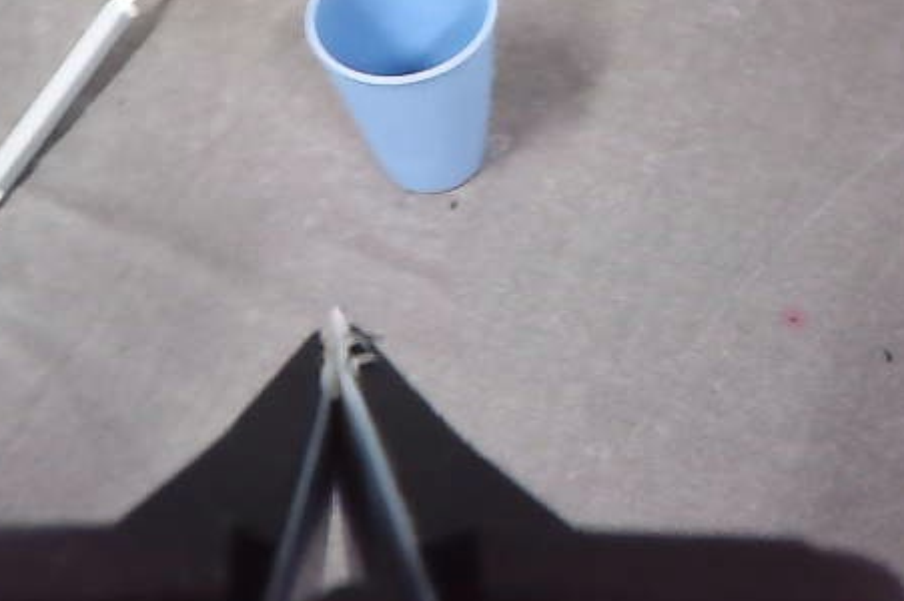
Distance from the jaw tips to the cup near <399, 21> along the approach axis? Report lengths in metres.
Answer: 0.320 m.
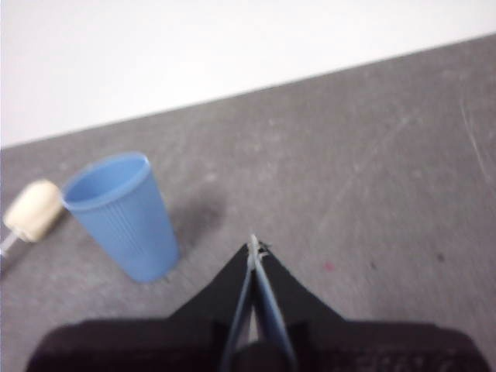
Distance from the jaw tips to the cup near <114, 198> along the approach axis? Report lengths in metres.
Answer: 0.145 m.
